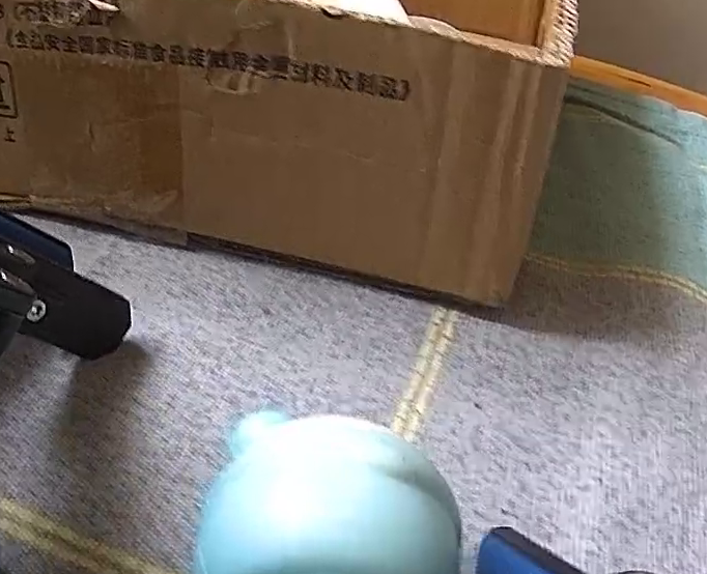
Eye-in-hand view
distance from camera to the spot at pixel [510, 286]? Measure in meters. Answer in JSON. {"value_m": 0.211}
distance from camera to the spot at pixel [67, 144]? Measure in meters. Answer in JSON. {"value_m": 0.218}
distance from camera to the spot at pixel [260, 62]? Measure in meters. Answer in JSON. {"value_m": 0.189}
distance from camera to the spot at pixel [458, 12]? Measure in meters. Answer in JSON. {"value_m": 0.400}
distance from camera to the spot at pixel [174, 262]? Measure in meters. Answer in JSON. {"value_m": 0.224}
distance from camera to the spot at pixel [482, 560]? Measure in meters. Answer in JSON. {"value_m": 0.131}
